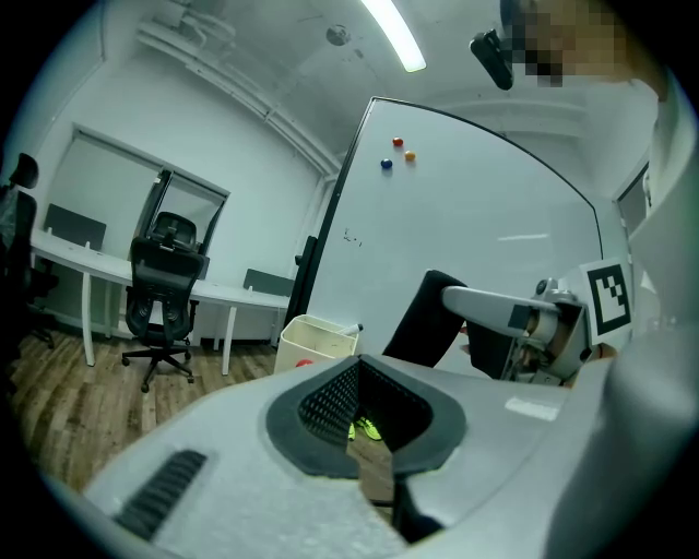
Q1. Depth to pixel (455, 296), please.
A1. about 0.13 m

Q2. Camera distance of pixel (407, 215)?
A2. about 0.35 m

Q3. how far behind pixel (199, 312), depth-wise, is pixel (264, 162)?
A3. about 0.35 m

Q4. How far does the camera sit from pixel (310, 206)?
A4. about 2.43 m

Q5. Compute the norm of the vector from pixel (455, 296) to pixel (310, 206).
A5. about 2.66 m

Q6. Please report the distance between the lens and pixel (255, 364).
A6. about 1.61 m

